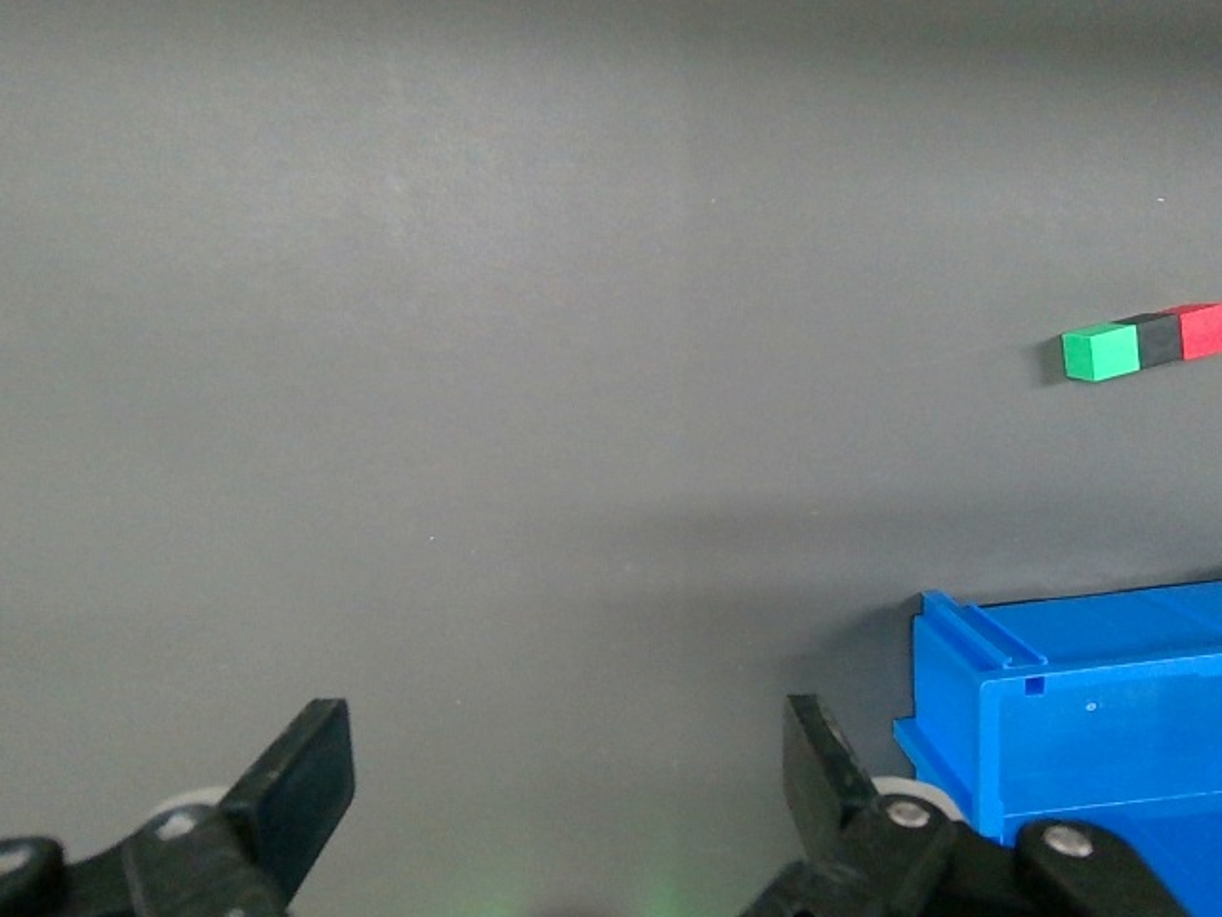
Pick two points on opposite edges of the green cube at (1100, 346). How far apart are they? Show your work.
True size ≈ 4.0 cm
Opposite edges: (1098, 326), (1104, 379)
Size in pixels = sqrt((1104 - 1098)^2 + (379 - 326)^2) = 53 px
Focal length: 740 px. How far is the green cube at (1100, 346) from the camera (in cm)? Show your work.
Distance from the camera = focal length * true size / size in pixels = 740 * 4.0 / 53 = 55.8 cm
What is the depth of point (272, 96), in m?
0.522
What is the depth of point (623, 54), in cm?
52.5
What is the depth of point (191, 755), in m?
0.625
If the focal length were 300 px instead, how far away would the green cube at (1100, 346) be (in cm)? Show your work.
Distance from the camera = focal length * true size / size in pixels = 300 * 4.0 / 53 = 22.6 cm
